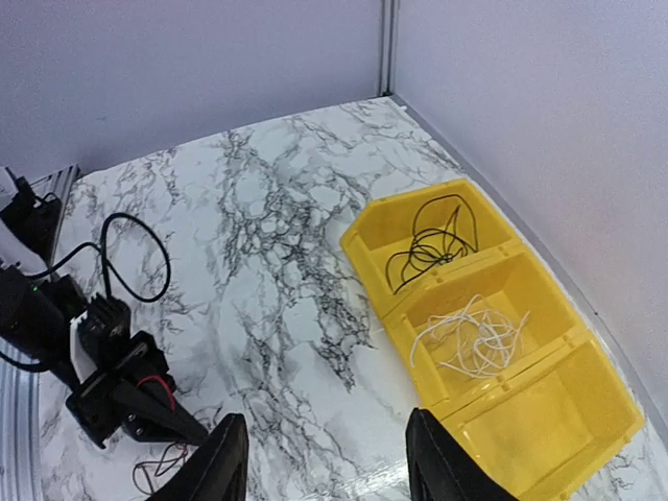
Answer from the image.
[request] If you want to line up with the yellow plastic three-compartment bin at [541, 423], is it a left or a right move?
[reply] right
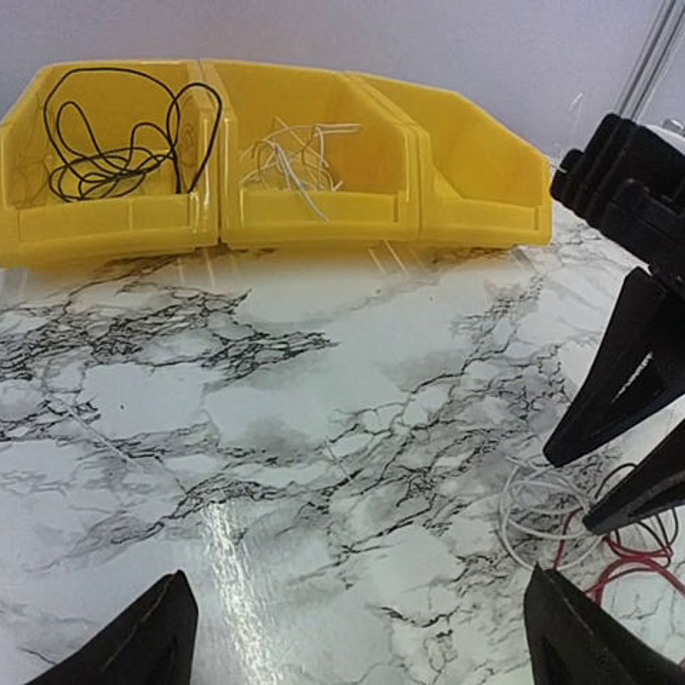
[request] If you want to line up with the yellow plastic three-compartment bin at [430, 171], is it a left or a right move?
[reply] right
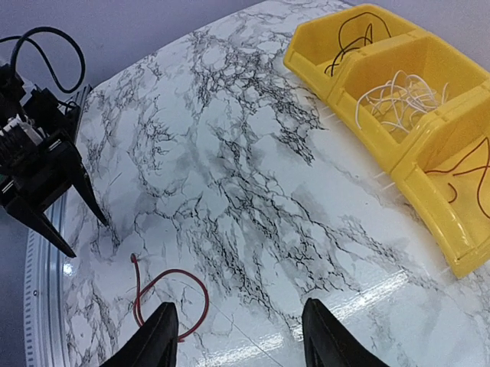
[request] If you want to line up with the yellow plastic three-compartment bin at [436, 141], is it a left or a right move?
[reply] right
